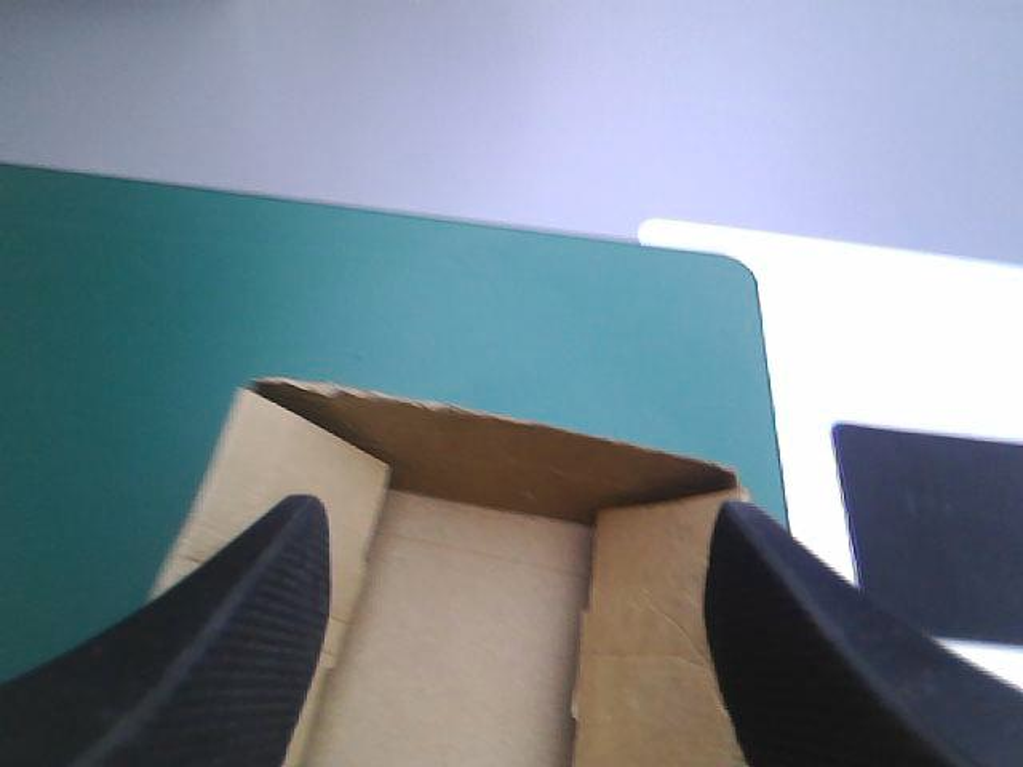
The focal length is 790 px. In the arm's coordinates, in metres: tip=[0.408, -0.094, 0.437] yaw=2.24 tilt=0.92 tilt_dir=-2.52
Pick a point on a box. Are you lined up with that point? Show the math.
Box: pixel (459, 646)
Spot straight below the gripper: (460, 759)
Error right in the picture ≈ -0.004 m
Error up in the picture ≈ 0.054 m
Picture right, in the arm's axes = (cos(yaw), sin(yaw)) = (cos(2.24), sin(2.24)) = (-0.620, 0.784)
Picture up, in the arm's axes = (-sin(yaw), cos(yaw)) = (-0.784, -0.620)
Move = error right · picture right + error up · picture up = -0.004 · (-0.620, 0.784) + 0.054 · (-0.784, -0.620) = (-0.040, -0.037) m
Target = tip + move = (0.408, -0.094) + (-0.040, -0.037) = (0.368, -0.131) m
Distance to move = √((-0.040)² + (-0.037)²) = 0.054 m
Lined up (within 0.02 m)? 0.054 ≥ 0.02, so no
